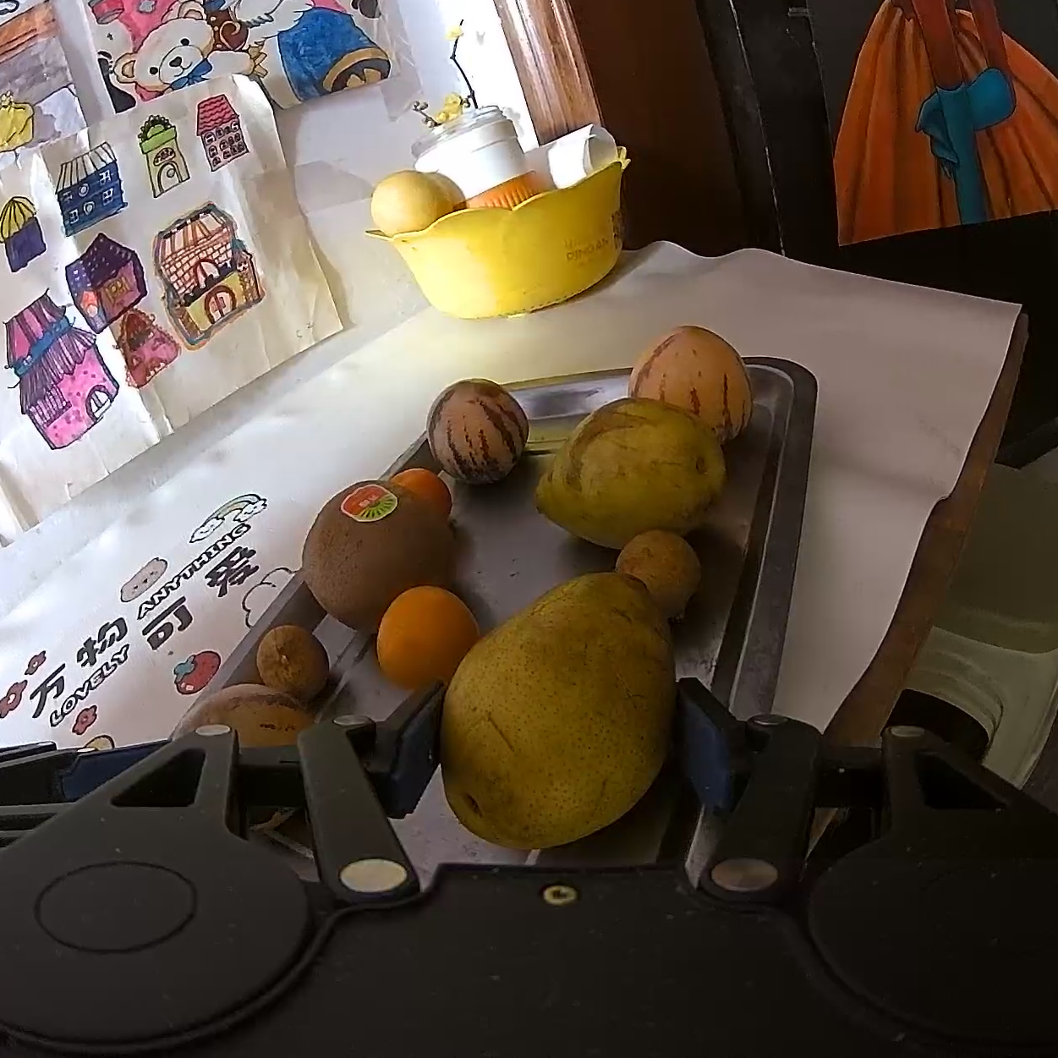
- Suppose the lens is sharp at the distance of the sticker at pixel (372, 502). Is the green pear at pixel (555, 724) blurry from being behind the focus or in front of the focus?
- in front of the focus
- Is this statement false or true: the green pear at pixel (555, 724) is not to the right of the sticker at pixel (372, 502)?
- false
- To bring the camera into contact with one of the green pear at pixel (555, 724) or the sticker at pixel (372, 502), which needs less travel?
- the green pear
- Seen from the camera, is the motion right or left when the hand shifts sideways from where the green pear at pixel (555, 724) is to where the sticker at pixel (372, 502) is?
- left
